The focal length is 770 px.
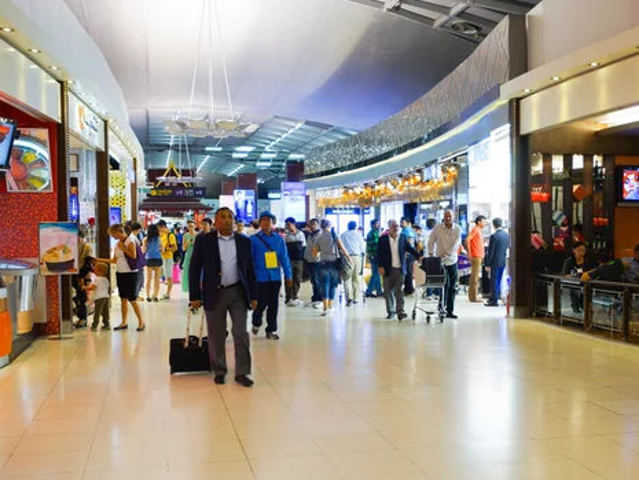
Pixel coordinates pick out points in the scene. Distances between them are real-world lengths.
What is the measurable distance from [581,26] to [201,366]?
6292mm

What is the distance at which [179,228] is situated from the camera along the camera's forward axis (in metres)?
29.0

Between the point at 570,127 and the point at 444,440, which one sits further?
the point at 570,127

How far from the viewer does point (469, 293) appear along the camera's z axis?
1402 cm

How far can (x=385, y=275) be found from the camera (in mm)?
11131

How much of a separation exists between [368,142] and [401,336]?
16768mm

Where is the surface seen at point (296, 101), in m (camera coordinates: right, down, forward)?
(-0.83, -4.98, 27.62)

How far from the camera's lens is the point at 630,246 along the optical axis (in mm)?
12276

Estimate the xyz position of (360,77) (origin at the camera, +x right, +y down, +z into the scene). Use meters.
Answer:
(1.29, -5.05, 23.92)

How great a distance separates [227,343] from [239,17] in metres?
11.5

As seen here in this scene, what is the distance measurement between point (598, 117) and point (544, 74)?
1113 millimetres

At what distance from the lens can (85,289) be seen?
34.2 ft

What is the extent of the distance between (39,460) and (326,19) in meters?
16.2

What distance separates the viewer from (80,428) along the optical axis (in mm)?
5188

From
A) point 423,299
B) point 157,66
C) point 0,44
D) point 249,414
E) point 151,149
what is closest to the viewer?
point 249,414

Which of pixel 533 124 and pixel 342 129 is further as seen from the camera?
pixel 342 129

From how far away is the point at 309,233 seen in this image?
1529cm

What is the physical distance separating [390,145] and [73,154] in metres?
10.9

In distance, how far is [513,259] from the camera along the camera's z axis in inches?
445

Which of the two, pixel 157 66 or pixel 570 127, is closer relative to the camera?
pixel 570 127

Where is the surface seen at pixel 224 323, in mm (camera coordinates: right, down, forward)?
(-831, 736, 6739)

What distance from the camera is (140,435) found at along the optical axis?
16.3 ft

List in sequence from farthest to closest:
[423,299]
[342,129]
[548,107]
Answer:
1. [342,129]
2. [423,299]
3. [548,107]
